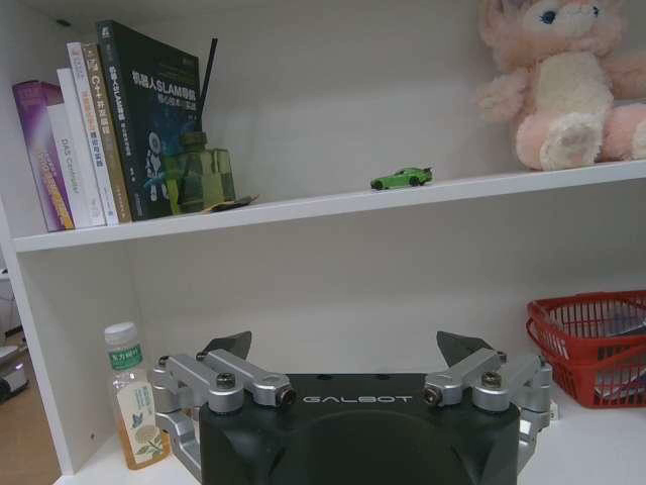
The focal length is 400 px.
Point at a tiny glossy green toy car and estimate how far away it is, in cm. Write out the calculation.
Position in the image: (401, 179)
Edges: (371, 182), (432, 174)
Span in the image = sqrt((432 - 371)**2 + (182 - 174)**2) = 62 px
Actual span ~ 8.0 cm
Distance = focal length * actual span / span in the image = 400 * 8.0 / 62 = 51.6 cm
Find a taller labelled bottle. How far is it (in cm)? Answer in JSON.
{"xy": [136, 409], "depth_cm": 55.0}
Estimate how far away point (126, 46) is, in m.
0.522
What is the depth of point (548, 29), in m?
0.522
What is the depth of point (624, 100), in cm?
54.2
